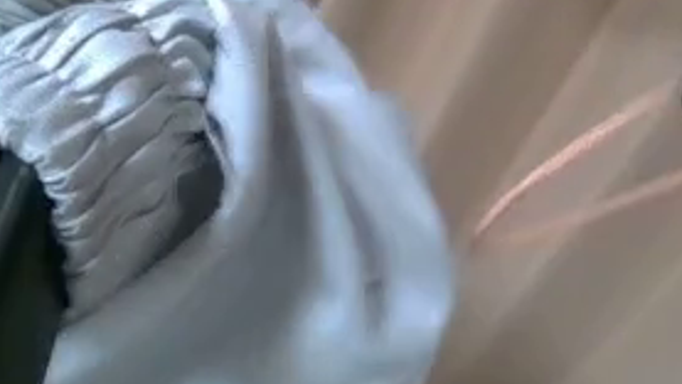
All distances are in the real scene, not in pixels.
### What's the as-the-crow-flies distance from the spot at pixel (x=646, y=16) to the spot at pixel (x=577, y=94)?
~102 mm

### What's the distance from my viewpoint to the spot at pixel (x=528, y=257)?
~893 mm

### Estimate depth: the spot at pixel (x=651, y=205).
~771 mm

